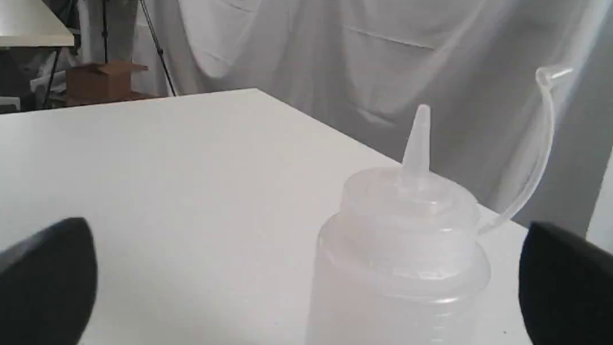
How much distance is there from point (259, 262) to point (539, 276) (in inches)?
14.42

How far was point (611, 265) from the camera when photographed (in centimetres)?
8.6

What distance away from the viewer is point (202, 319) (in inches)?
14.79

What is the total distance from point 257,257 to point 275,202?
0.111m

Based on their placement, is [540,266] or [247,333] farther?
[247,333]

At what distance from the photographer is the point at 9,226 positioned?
1.464ft

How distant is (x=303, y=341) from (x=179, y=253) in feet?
0.467

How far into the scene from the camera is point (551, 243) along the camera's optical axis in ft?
0.320

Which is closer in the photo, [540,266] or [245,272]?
[540,266]

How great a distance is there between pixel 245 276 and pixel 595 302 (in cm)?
36.4

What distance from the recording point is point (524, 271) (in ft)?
0.347

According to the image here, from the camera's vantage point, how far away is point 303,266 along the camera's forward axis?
456 mm

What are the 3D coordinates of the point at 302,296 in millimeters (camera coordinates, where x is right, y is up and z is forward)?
(-3, -100, 418)

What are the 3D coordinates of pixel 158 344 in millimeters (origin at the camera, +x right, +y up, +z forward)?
(-99, -115, 348)

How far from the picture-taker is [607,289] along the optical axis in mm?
84

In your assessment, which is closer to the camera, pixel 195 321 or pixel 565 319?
pixel 565 319

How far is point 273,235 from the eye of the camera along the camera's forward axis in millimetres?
496
